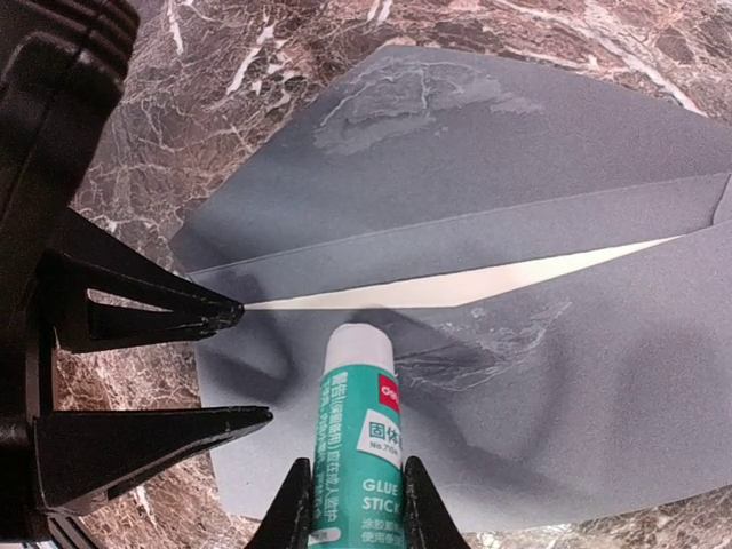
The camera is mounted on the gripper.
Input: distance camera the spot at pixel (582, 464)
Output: 10.5 cm
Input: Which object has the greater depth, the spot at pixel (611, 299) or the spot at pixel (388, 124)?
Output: The spot at pixel (388, 124)
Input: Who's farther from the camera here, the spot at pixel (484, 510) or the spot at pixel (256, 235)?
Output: The spot at pixel (256, 235)
